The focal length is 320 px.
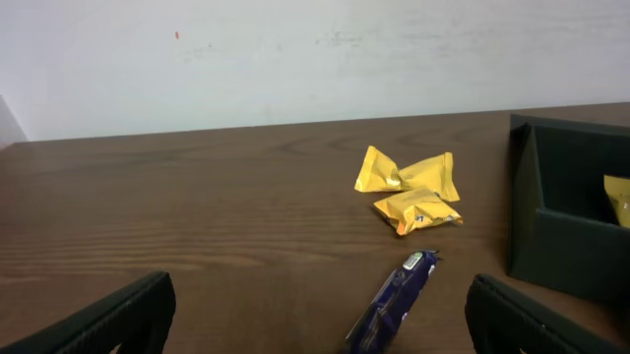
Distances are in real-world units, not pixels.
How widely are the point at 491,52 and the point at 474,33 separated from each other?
0.05 m

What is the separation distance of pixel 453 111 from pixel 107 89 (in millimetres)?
640

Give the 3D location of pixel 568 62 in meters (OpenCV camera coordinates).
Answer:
(0.454, -0.208, 0.570)

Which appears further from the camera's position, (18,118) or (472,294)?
(18,118)

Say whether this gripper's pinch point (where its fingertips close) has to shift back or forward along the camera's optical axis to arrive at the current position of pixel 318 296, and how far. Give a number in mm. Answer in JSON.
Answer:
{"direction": "forward", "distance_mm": 185}

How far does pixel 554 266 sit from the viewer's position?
25.8cm

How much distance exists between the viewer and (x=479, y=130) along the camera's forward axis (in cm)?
54.1

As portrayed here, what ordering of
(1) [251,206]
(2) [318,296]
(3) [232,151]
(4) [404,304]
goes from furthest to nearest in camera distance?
(3) [232,151]
(1) [251,206]
(2) [318,296]
(4) [404,304]

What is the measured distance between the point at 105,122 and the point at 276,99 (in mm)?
326

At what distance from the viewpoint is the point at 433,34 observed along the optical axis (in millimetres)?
538

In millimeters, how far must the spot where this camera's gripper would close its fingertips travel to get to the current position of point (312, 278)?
211

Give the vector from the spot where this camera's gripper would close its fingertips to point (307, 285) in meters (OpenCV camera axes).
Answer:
(-0.007, 0.065, 0.196)

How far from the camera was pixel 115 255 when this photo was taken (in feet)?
1.09

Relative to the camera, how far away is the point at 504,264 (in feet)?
0.98

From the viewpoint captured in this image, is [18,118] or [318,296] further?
[18,118]

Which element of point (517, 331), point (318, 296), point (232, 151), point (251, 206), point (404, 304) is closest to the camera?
point (517, 331)

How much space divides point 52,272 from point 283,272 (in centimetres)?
23.3

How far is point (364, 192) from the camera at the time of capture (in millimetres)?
408

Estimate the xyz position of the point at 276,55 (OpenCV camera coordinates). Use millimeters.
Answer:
(-70, -210, 548)

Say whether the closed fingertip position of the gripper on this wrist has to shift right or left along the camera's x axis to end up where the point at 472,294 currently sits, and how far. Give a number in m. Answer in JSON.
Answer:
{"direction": "right", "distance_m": 0.046}

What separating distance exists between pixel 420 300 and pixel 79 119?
66.1cm

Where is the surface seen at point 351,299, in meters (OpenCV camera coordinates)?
(0.030, 0.106, 0.277)

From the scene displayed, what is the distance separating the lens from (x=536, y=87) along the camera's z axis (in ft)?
1.95

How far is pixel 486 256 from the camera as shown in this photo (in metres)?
0.31

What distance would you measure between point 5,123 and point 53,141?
0.276 ft

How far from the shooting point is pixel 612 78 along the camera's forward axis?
58.8 centimetres

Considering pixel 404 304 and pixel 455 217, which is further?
pixel 455 217
